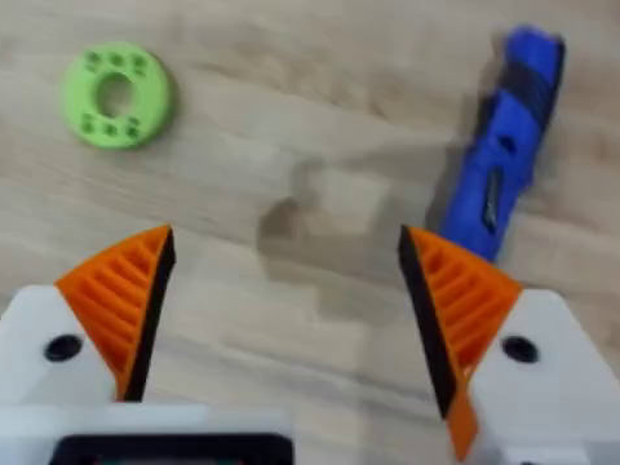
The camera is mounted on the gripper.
The image puts the screwdriver at <508, 142> at a depth of 36.1 centimetres.
The green disc at <116, 96> lies at roughly 39.8 centimetres from the camera.
Taking depth into account, the green disc at <116, 96> and the screwdriver at <508, 142> are 32.1 centimetres apart.
Pixel <41, 22> lies at roughly 39.8 centimetres from the camera.
As the crow flies, pixel <346, 169> to pixel <41, 22> is 29.5 centimetres.
The range from the camera to pixel <136, 97> is 38.0 centimetres.
